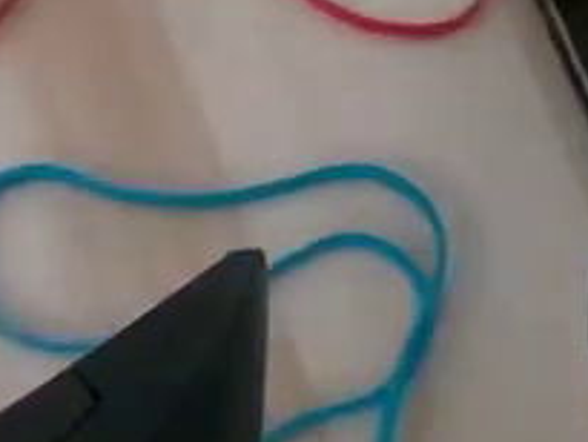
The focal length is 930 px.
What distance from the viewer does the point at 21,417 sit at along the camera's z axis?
6.9 cm

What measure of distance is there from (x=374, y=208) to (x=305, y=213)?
0.012 meters

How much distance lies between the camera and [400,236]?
16.4cm

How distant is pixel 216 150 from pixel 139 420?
0.101 metres

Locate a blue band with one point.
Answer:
(199,251)

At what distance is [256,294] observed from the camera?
0.314 ft

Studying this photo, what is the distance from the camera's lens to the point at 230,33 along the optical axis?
16.9 cm

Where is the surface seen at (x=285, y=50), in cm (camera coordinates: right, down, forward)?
(-0.1, -3.2, 17.0)

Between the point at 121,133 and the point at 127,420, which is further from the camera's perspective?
the point at 121,133

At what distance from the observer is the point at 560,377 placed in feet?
0.528

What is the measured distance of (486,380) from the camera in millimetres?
160

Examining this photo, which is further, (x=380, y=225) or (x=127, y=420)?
(x=380, y=225)

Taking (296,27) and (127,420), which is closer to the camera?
(127,420)

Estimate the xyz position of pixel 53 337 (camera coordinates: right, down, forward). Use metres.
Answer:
(-0.039, 0.019, 0.157)

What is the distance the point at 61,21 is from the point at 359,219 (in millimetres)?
65

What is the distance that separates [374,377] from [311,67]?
56mm

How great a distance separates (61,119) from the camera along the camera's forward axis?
0.165 metres

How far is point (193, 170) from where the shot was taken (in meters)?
0.164
